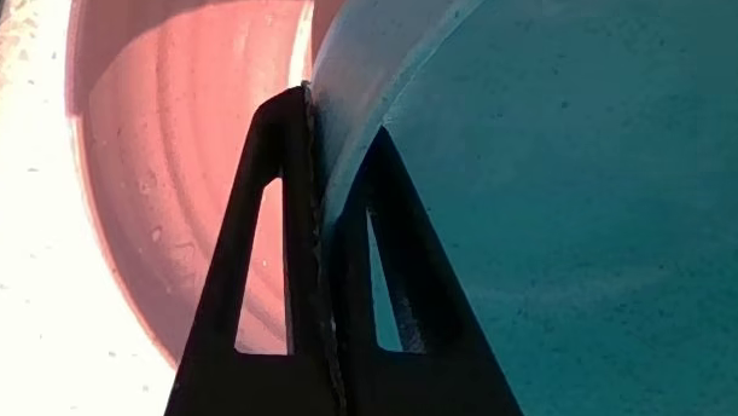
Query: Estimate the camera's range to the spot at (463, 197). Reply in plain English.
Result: Close to 173 millimetres.
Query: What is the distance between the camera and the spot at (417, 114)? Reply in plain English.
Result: The depth is 160 millimetres.
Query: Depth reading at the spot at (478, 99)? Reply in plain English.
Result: I'd estimate 164 millimetres.
